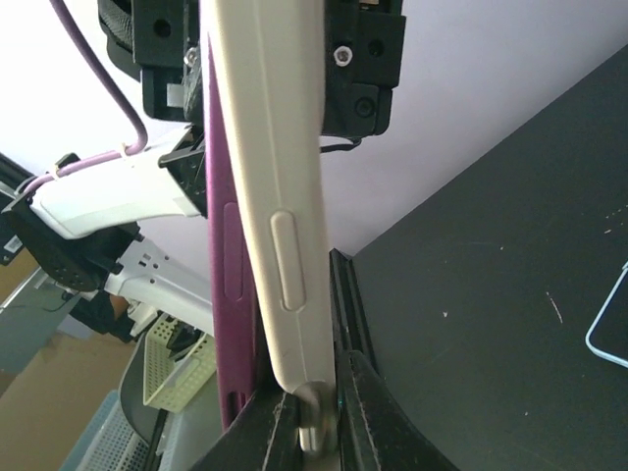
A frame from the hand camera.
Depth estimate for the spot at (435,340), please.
485 millimetres.
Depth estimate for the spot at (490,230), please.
535 millimetres.
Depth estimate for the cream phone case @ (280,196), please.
57 millimetres.
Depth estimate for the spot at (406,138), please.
670 millimetres.
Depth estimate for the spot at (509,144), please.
618 millimetres.
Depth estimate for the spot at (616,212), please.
417 millimetres.
